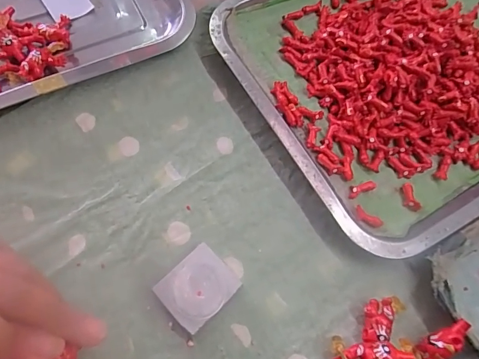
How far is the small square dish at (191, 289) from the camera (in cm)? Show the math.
Opposite edges: (170, 313), (225, 262)
Actual span ≈ 5.3 cm
Span in pixels = √((225 - 170)² + (313 - 262)²) = 75 px
Focal length ≈ 400 px
Distance = focal length × actual span / span in pixels = 400 × 5.3 / 75 = 28.3 cm
